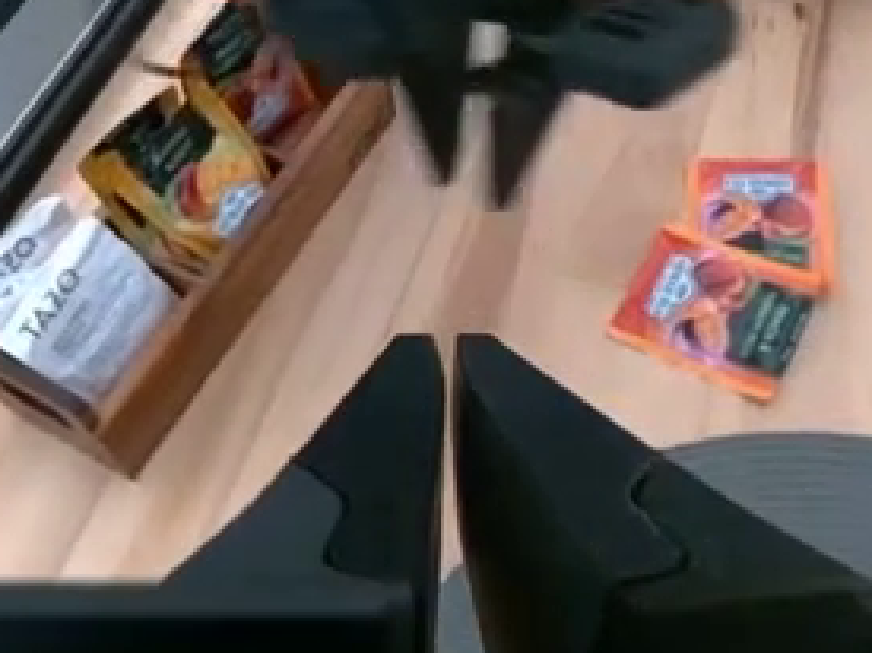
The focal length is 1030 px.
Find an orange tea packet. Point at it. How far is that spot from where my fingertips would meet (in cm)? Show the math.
Where the fingertips would meet: at (449, 388), depth: about 11.0 cm
Orange tea packet: at (715, 309), depth: about 46.4 cm
Forward = object depth - fingertip depth = 46.4 - 11.0 = 35.4 cm
Right of the fingertips: about 15.3 cm
Down from the fingertips: about 2.6 cm
Total distance = sqrt(forward^2 + right^2 + down^2) = sqrt(35.4^2 + 15.3^2 + 2.6^2) = 38.7 cm
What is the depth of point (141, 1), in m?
0.648
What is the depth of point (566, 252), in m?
0.501
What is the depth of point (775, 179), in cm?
50.4
